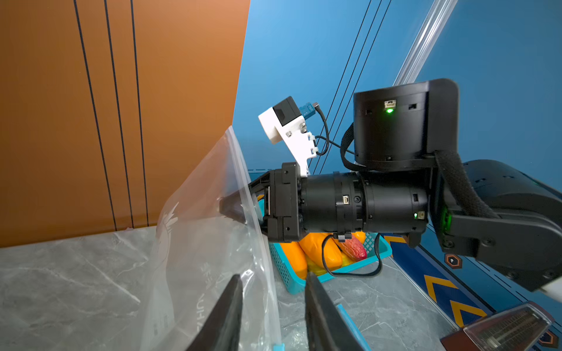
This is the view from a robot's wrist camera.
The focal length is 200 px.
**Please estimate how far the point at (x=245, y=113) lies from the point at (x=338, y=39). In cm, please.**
31.3 centimeters

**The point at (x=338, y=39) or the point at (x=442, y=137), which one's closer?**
the point at (x=442, y=137)

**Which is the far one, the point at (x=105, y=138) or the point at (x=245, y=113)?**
the point at (x=245, y=113)

